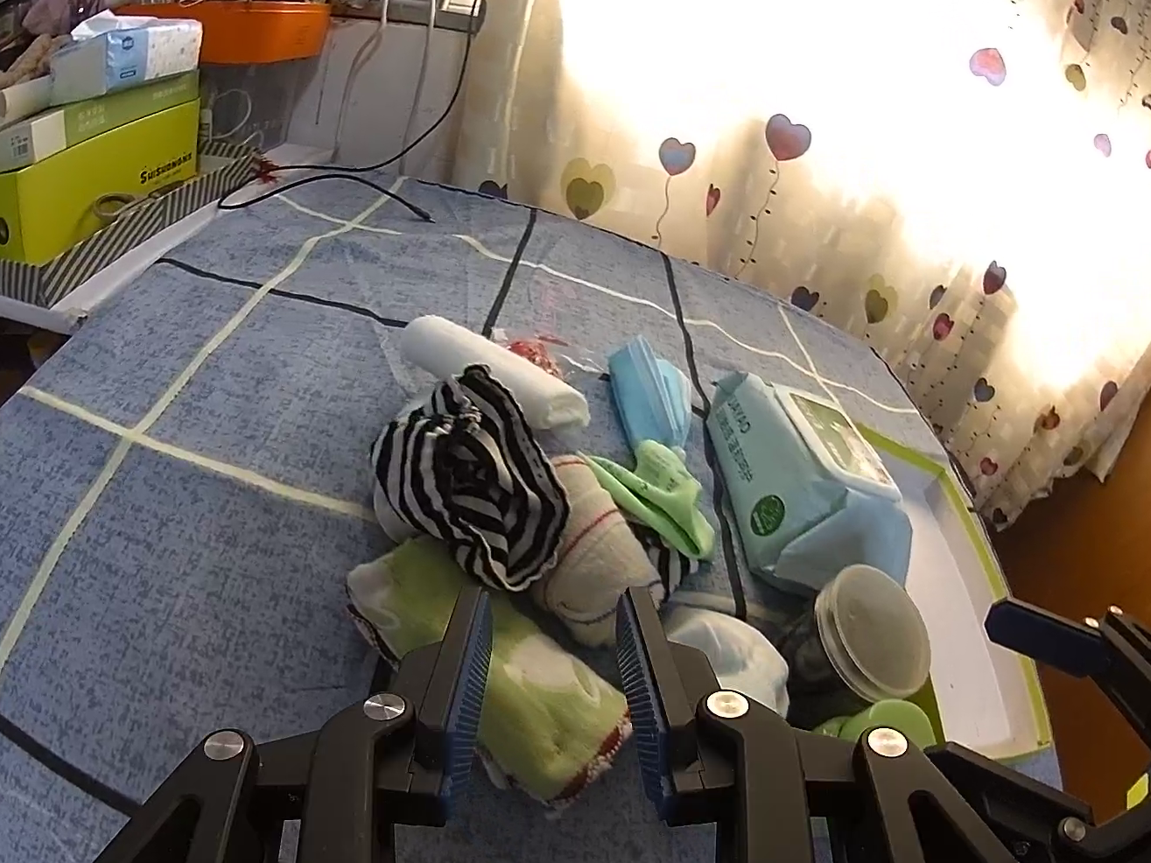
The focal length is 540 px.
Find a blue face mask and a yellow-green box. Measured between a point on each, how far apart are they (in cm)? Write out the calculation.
Blue face mask: at (647, 387), depth ≈ 32.4 cm
Yellow-green box: at (141, 150), depth ≈ 33.8 cm
Difference across the image ≈ 52.0 cm
Depth difference = 33.8 - 32.4 = 1.4 cm
Straight-line distance = √(difference across the image² + depth difference²) = √(52.0² + 1.4²) = 52.0 cm
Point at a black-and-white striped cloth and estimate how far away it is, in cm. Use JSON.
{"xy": [462, 469], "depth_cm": 19.7}
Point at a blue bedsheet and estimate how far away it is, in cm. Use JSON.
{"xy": [122, 580], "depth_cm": 16.9}
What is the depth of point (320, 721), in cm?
16.7
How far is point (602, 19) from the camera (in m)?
0.457
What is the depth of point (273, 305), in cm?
31.7
